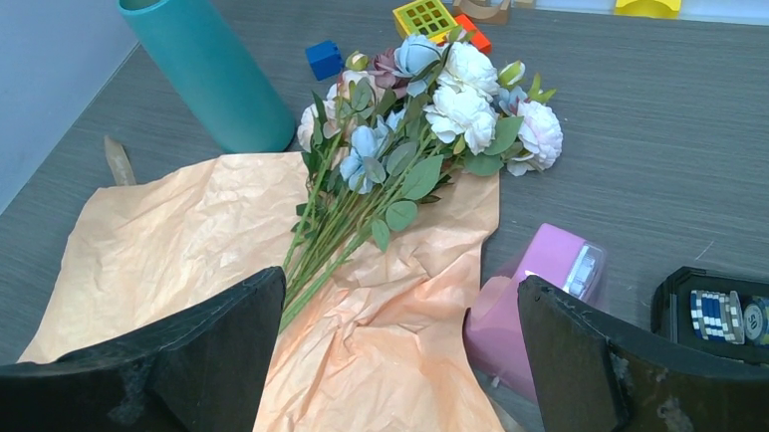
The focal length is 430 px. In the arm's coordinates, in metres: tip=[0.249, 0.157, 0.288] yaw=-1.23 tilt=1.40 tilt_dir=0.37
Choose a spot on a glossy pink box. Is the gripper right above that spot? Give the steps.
Glossy pink box: at (561, 258)
Going straight down, the gripper lands at: (458, 386)
Offset right in the picture ≈ 0.069 m
Offset up in the picture ≈ 0.039 m
Picture right, in the arm's axes = (cos(yaw), sin(yaw)) = (cos(-1.23), sin(-1.23)) = (0.334, -0.942)
Picture up, in the arm's axes = (-sin(yaw), cos(yaw)) = (0.942, 0.334)
Move = offset right · picture right + offset up · picture up = 0.069 · (0.334, -0.942) + 0.039 · (0.942, 0.334) = (0.060, -0.052) m
New position = tip + move = (0.249, 0.157) + (0.060, -0.052) = (0.309, 0.105) m
Distance to move = √(0.060² + (-0.052)²) = 0.079 m
Lined up (within 0.02 m)? 0.079 ≥ 0.02, so no
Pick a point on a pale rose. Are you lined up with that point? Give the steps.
Pale rose: at (461, 113)
Going straight down, the gripper lands at: (458, 386)
Offset right in the picture ≈ 0.021 m
Offset up in the picture ≈ 0.239 m
Picture right, in the arm's axes = (cos(yaw), sin(yaw)) = (cos(-1.23), sin(-1.23)) = (0.334, -0.942)
Picture up, in the arm's axes = (-sin(yaw), cos(yaw)) = (0.942, 0.334)
Move = offset right · picture right + offset up · picture up = 0.021 · (0.334, -0.942) + 0.239 · (0.942, 0.334) = (0.232, 0.060) m
New position = tip + move = (0.249, 0.157) + (0.232, 0.060) = (0.481, 0.217) m
Distance to move = √(0.232² + 0.060²) = 0.240 m
Lined up (within 0.02 m)? 0.240 ≥ 0.02, so no
